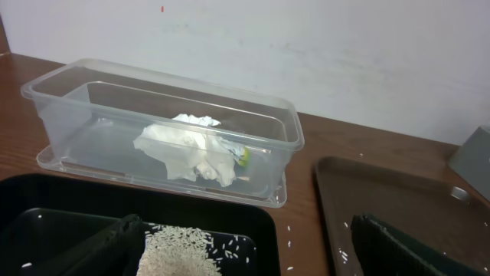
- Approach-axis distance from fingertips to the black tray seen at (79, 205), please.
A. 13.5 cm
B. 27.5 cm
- A
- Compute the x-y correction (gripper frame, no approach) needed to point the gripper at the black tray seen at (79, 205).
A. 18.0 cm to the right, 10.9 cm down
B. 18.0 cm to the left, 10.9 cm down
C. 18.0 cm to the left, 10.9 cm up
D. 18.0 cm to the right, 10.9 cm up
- B
